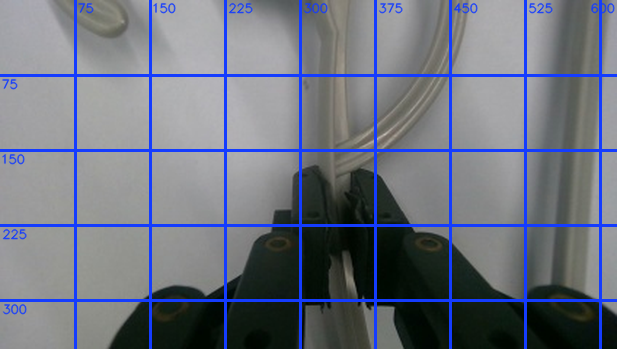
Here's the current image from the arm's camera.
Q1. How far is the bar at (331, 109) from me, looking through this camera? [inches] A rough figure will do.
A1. 4 in

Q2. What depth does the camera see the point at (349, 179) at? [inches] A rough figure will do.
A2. 4 in

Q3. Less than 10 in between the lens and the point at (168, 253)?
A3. yes

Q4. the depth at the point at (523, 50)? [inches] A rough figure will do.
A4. 5 in

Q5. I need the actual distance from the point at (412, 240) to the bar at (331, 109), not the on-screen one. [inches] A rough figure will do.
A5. 2 in

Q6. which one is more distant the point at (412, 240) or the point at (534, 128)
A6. the point at (534, 128)

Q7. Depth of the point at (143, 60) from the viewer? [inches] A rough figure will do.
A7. 5 in

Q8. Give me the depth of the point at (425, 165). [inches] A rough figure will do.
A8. 5 in

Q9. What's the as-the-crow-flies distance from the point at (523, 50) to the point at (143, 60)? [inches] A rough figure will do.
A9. 6 in

